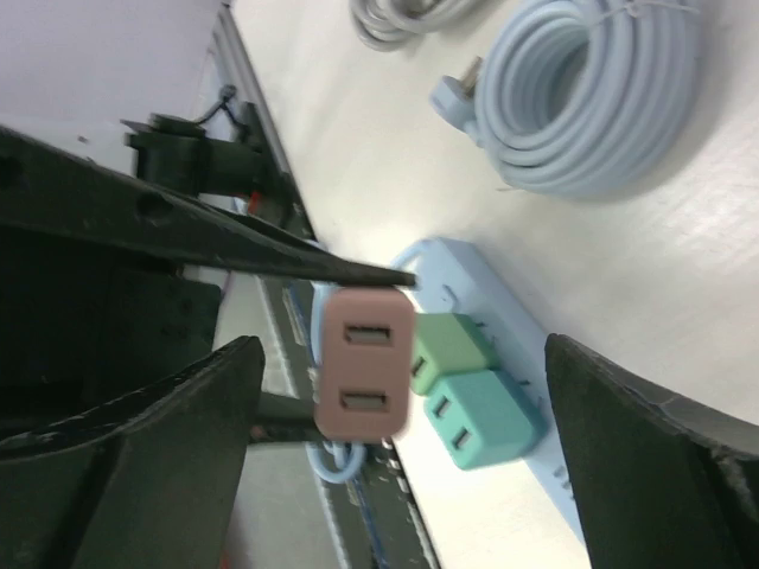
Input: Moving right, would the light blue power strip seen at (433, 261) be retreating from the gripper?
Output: yes
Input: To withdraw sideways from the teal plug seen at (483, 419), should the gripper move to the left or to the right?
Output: left
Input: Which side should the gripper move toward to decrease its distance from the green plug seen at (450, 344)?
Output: right
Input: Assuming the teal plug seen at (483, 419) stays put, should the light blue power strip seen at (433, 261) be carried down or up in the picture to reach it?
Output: down
